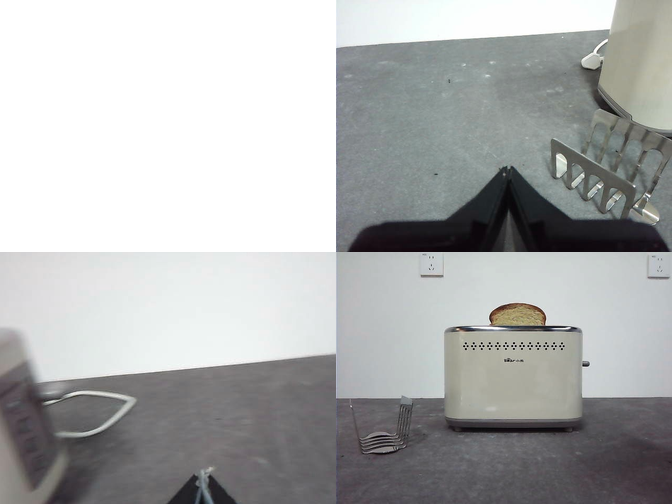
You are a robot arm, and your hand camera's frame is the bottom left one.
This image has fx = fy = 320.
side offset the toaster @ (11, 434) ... 16.8 cm to the left
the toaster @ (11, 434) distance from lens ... 27.5 cm
